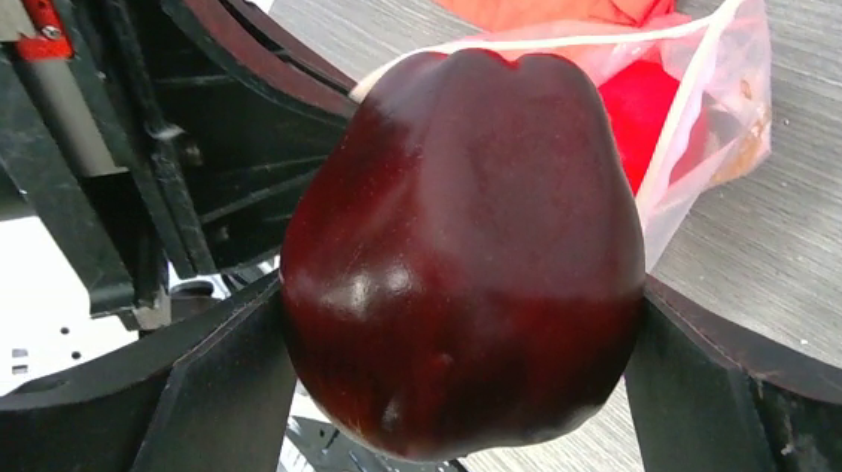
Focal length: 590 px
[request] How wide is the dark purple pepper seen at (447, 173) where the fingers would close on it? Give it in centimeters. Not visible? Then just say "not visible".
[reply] About 6.9 centimeters.
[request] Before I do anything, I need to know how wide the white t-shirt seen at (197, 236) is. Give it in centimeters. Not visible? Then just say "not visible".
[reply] not visible
